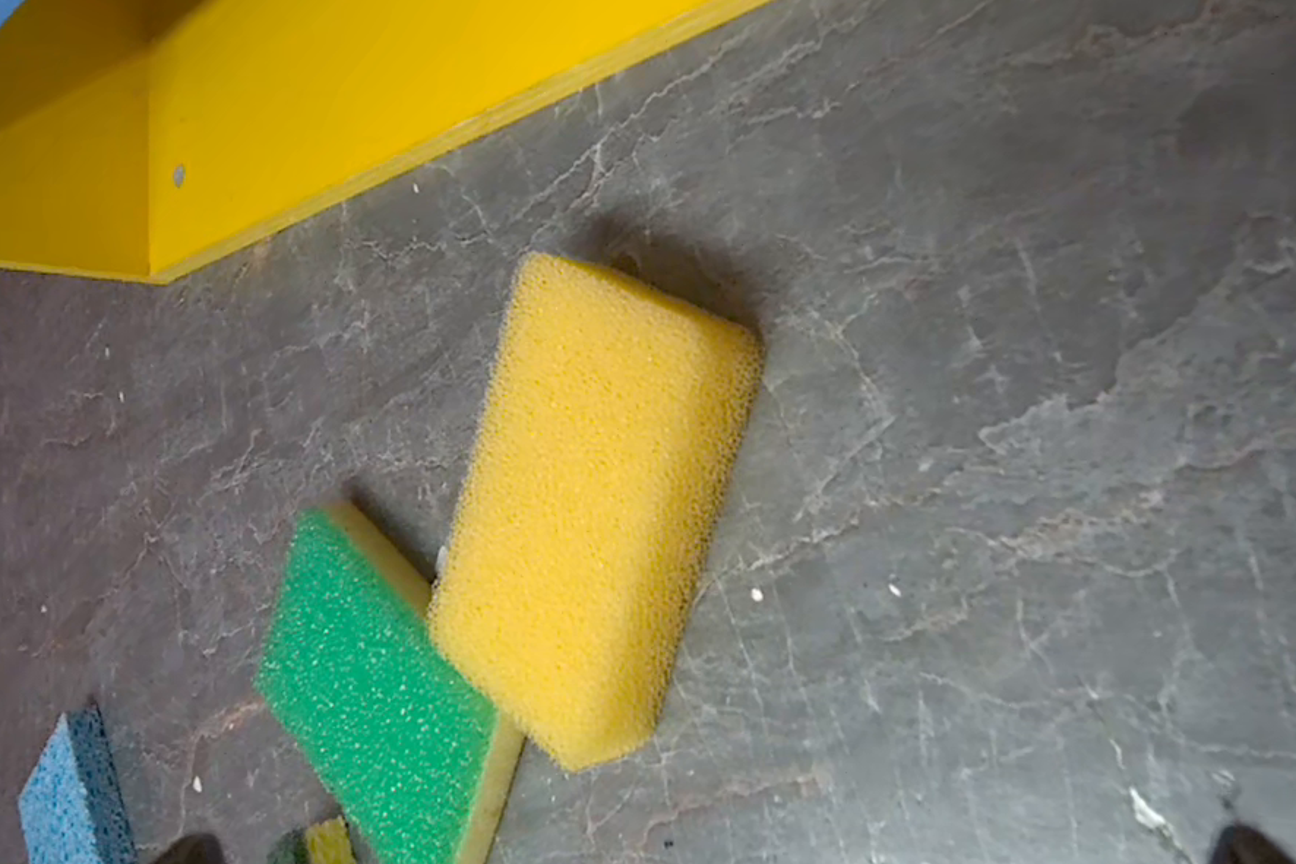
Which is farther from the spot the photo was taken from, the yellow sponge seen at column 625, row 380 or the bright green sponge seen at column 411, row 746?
The bright green sponge
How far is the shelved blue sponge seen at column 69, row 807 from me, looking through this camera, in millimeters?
Roughly 462 mm
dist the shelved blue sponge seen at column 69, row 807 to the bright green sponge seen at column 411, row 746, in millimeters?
Roughly 281 mm
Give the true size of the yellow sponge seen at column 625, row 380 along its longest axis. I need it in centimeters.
Roughly 11.3 cm
